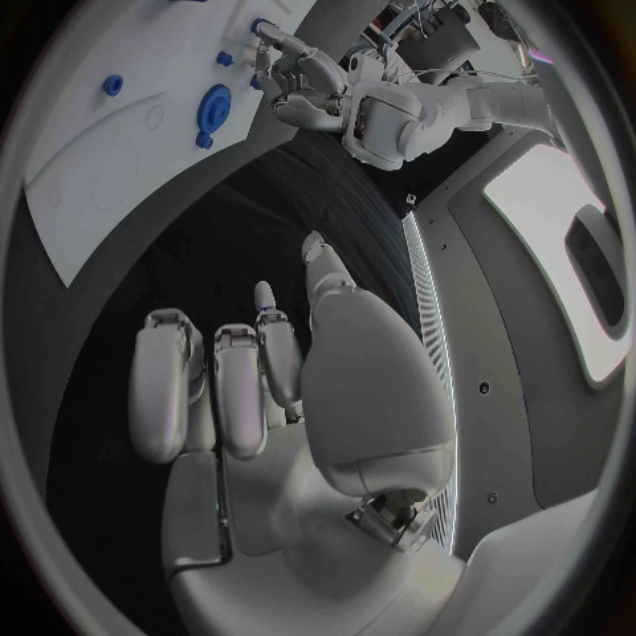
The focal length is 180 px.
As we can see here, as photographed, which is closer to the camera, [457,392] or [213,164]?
[213,164]

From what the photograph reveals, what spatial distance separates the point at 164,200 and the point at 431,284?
2072mm

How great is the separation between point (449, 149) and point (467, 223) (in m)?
1.274

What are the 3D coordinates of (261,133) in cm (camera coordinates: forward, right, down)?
(36.2, -13.5, -38.9)

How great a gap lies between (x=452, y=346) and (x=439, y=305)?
0.406 m

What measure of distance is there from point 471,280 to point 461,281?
95mm

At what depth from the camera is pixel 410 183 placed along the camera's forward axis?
2.308 meters

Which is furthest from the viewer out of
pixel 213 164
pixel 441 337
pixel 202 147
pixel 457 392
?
pixel 441 337

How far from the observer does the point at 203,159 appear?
23.2cm

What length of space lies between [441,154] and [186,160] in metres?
3.281

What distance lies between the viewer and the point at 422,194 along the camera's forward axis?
2339 mm

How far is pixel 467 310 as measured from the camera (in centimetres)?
116.9

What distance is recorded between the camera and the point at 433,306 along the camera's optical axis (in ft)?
4.904

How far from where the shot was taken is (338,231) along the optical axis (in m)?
1.136

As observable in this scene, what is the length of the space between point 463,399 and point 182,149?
61.76 inches

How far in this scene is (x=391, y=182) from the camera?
237.1 centimetres

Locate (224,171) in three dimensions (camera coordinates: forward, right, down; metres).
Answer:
(0.328, -0.203, -0.269)

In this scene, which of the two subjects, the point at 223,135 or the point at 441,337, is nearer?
the point at 223,135

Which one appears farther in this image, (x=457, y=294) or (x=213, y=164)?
(x=457, y=294)

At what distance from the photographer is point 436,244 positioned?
1806 millimetres

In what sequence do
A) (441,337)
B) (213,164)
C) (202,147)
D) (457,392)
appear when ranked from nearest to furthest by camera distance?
(202,147), (213,164), (457,392), (441,337)

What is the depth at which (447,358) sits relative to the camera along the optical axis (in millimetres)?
1166

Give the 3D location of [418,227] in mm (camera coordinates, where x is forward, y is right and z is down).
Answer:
(2280, 1573, -1091)
